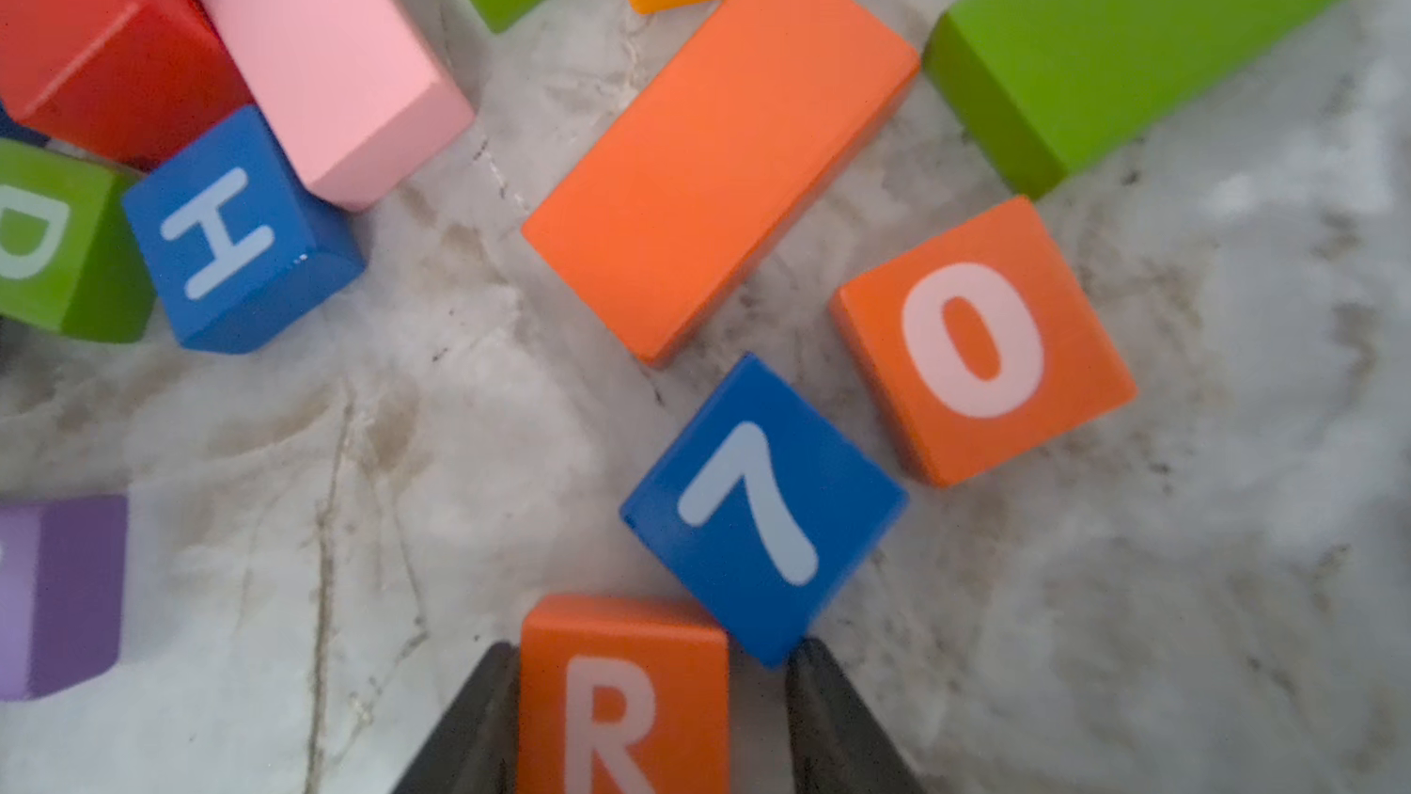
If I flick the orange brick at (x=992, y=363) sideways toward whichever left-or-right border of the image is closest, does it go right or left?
right
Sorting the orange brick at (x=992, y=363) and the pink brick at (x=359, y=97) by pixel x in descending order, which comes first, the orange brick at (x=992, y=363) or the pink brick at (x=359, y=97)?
the orange brick
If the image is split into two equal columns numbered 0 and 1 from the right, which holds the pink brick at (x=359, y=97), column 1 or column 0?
column 1
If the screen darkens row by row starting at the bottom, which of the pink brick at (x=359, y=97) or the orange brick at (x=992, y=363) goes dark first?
the orange brick
